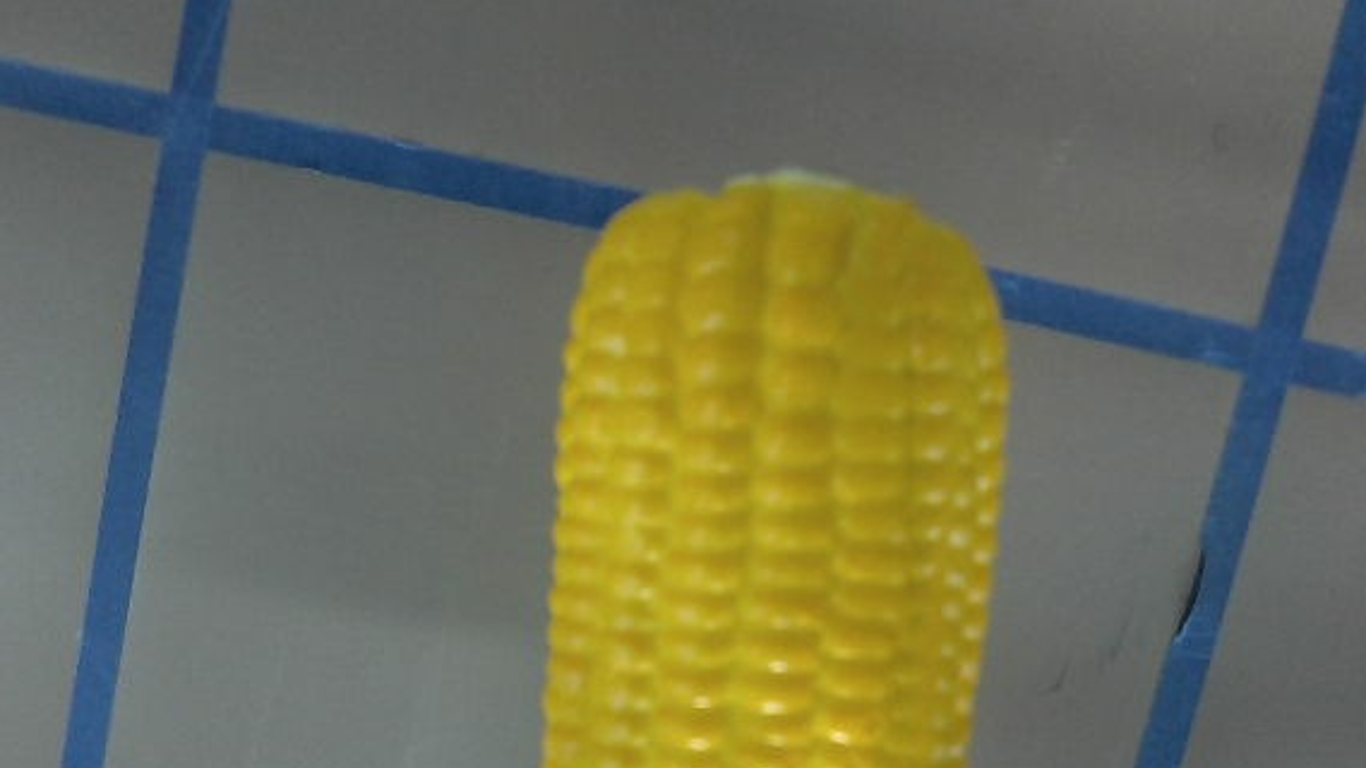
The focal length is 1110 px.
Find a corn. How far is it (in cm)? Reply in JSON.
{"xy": [786, 404], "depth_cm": 10.9}
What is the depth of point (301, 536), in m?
0.247
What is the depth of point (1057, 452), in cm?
23.9
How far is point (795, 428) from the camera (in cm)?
10.9
